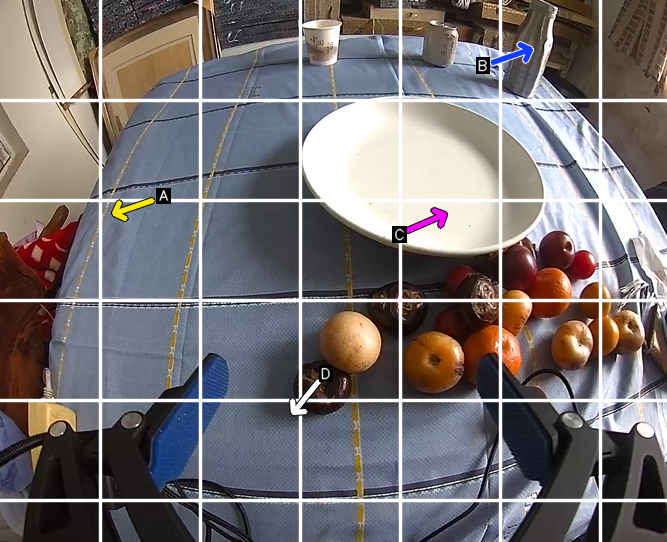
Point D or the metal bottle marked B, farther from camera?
the metal bottle marked B
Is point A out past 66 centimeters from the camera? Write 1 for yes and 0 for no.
0
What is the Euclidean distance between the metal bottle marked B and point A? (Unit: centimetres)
That's roughly 70.7 centimeters.
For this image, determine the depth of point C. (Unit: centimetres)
Looks like 27.1 centimeters.
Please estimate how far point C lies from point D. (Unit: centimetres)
My estimate is 21.9 centimeters.
